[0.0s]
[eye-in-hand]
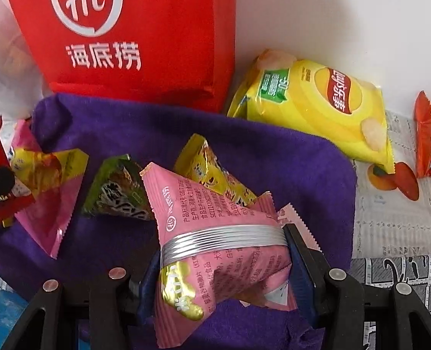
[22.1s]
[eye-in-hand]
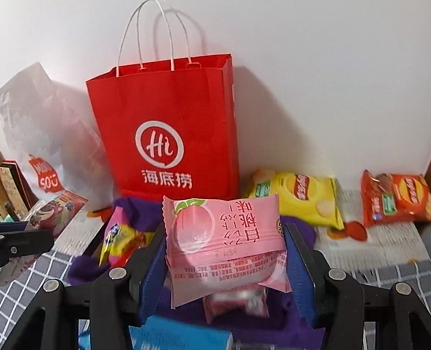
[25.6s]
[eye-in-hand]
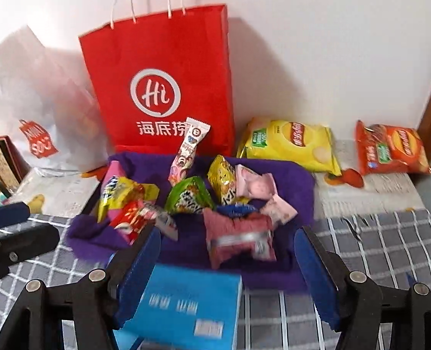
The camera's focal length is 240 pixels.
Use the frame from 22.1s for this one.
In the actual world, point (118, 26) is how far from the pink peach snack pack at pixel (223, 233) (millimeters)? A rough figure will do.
424 mm
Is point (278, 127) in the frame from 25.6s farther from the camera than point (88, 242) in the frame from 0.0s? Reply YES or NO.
YES
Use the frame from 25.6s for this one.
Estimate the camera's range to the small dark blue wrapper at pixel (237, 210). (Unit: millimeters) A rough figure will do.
299 mm
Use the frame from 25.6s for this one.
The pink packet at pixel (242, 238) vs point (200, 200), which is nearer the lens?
the pink packet at pixel (242, 238)
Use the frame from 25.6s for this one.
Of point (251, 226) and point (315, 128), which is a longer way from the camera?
point (315, 128)
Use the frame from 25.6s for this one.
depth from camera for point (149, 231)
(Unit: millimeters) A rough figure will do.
107 mm
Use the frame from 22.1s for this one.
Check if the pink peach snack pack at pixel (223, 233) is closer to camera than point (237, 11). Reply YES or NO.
YES
